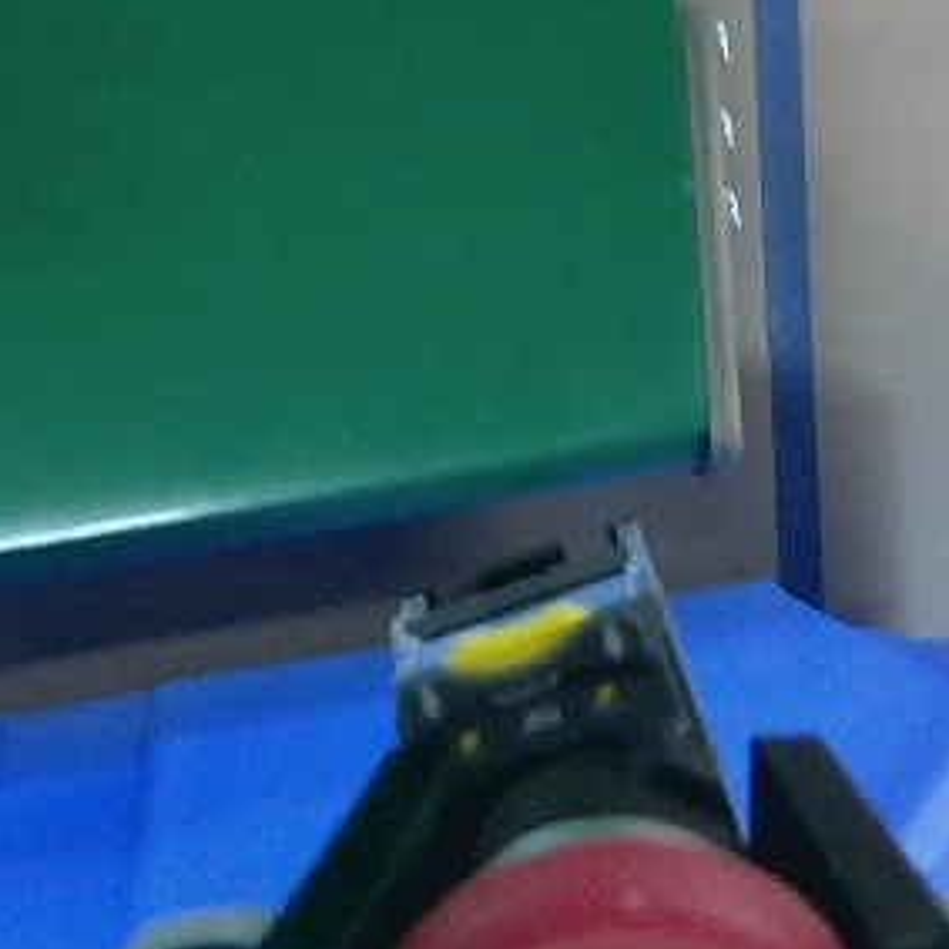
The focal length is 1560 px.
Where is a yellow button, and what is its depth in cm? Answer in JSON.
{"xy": [518, 645], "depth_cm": 16.5}
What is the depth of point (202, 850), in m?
0.267
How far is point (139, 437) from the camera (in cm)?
24.4
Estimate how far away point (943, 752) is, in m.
0.260
